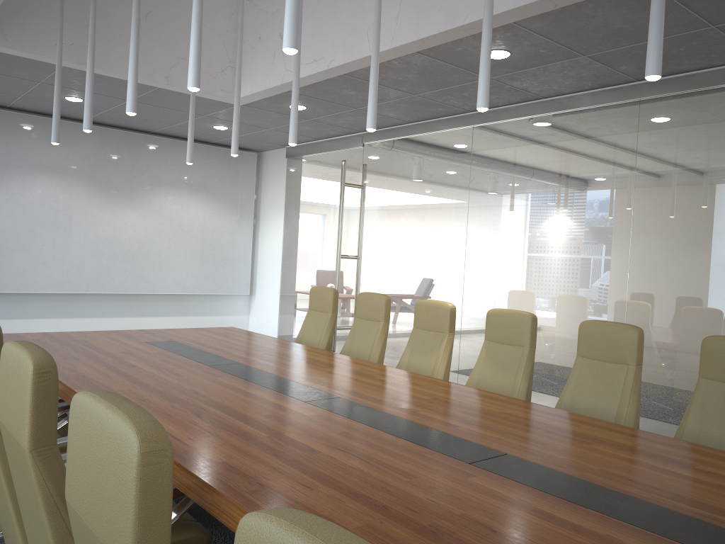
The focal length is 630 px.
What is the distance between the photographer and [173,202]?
395 inches

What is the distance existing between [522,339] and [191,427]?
261 centimetres

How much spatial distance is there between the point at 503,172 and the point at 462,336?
1951 mm

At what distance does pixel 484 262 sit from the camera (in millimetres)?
7166

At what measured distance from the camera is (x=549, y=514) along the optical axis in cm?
214

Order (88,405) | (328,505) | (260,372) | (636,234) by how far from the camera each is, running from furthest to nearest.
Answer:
(636,234), (260,372), (328,505), (88,405)

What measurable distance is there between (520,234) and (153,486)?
6.10 metres

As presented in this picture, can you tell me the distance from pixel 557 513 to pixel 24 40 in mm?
6189

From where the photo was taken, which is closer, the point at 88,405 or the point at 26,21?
the point at 88,405

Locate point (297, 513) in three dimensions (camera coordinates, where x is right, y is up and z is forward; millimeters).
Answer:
(-83, -307, 797)

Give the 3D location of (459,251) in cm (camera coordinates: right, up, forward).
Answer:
(115, 24, 746)

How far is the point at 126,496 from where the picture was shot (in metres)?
1.13

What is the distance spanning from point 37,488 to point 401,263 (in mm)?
6667

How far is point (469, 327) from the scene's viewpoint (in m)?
7.31

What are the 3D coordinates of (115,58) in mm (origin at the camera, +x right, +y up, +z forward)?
(-2550, 2199, 6469)

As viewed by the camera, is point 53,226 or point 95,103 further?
point 53,226

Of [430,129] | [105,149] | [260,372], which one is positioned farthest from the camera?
[105,149]

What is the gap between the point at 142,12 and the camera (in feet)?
21.7

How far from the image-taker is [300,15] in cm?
515

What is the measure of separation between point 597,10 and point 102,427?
13.9ft

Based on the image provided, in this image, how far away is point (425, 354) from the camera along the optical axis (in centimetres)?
529

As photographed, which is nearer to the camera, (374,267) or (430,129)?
(430,129)

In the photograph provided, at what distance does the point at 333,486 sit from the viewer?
2.29 m
